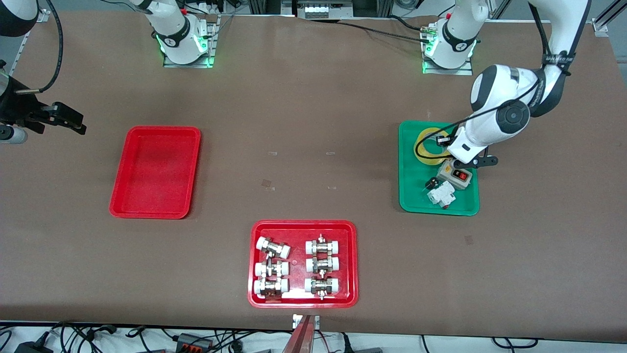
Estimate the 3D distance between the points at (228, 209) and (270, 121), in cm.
35.9
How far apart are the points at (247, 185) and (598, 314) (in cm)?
117.5
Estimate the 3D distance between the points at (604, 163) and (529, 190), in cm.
30.7
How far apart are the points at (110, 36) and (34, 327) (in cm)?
108.7
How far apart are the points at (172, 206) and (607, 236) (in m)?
1.448
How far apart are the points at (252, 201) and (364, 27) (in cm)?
84.6
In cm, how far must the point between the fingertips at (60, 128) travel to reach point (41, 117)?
8.5
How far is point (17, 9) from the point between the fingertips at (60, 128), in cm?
30.9
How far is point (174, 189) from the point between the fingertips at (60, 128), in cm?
42.7
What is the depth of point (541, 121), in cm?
118.5
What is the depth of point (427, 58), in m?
1.276
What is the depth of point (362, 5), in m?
2.386
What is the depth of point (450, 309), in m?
0.977
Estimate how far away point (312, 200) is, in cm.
108.9
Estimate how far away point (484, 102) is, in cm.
71.1
